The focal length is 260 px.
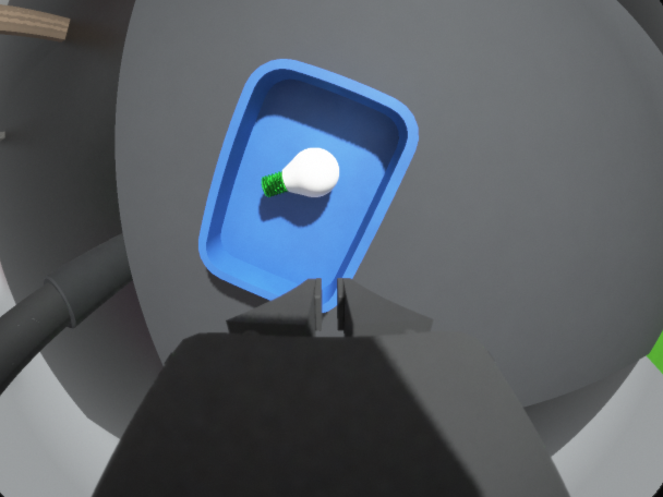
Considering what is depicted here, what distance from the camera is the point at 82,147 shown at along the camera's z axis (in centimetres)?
82.9

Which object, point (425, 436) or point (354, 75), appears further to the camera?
point (354, 75)

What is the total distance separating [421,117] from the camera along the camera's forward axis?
14.4cm

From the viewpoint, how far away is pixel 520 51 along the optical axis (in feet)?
0.375

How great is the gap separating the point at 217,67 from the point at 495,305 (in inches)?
11.59

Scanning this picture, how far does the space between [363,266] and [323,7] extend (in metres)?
0.189

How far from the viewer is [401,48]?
0.415ft

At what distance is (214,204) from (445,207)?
153 millimetres

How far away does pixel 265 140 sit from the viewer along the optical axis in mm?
151

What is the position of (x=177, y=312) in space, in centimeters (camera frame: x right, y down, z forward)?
(-15.0, 6.3, 21.3)

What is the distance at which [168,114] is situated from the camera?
147mm

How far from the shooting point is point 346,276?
0.519 ft

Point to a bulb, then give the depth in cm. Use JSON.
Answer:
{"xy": [304, 176], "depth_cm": 13.2}

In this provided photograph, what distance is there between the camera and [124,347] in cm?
134.1

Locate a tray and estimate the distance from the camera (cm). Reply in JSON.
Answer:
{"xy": [294, 223], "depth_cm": 17.2}

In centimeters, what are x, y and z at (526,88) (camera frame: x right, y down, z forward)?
(14.7, -11.9, 12.6)

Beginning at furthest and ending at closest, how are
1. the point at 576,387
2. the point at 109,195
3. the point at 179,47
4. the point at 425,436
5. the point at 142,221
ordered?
the point at 109,195
the point at 576,387
the point at 142,221
the point at 179,47
the point at 425,436

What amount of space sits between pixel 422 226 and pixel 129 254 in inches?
10.25

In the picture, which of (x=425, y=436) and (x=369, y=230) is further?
(x=369, y=230)
